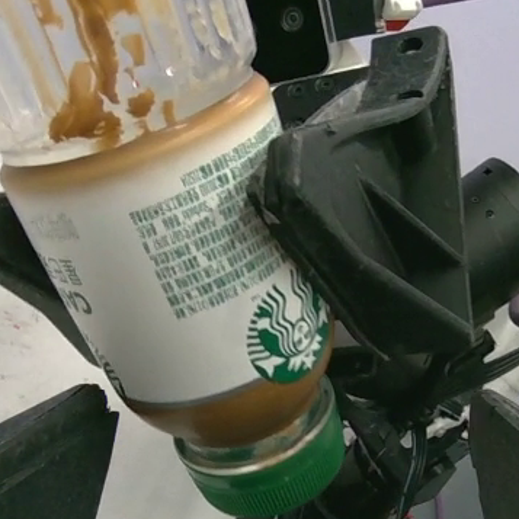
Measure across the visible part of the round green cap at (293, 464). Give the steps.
Real size ≈ 3.4 cm
Edges: (209, 500), (344, 443)
Size in pixels = √((344 − 209)² + (500 − 443)²) = 147 px
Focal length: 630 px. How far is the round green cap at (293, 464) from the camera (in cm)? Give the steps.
Depth = focal length × real size ÷ size in pixels = 630 × 3.4 ÷ 147 = 14.6 cm
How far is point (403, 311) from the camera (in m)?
0.134
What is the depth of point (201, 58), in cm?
9.4
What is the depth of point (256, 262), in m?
0.108
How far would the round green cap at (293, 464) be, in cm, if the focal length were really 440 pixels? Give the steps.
Depth = focal length × real size ÷ size in pixels = 440 × 3.4 ÷ 147 = 10.2 cm
